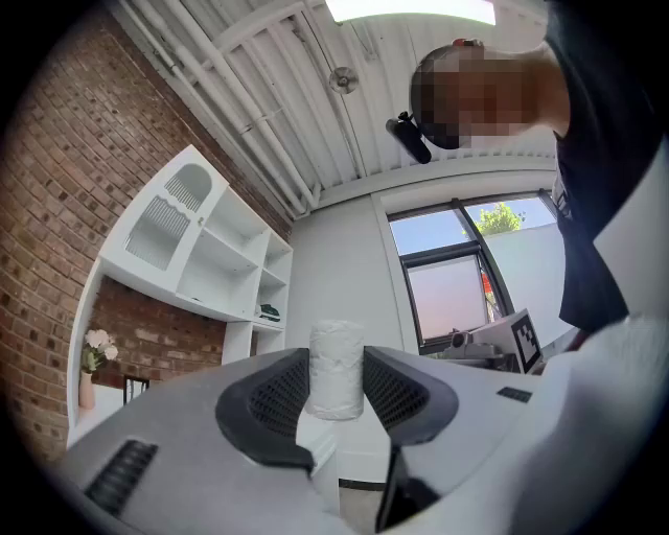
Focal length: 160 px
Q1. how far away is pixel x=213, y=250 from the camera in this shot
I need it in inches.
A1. 29.4 inches.

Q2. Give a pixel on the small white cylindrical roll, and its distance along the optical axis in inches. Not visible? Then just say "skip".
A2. x=338, y=369, 3.9 inches

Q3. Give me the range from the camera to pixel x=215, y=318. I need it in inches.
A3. 29.9 inches.

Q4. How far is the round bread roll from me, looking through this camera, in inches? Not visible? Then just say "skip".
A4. skip

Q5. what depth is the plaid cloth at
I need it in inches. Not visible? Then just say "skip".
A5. skip

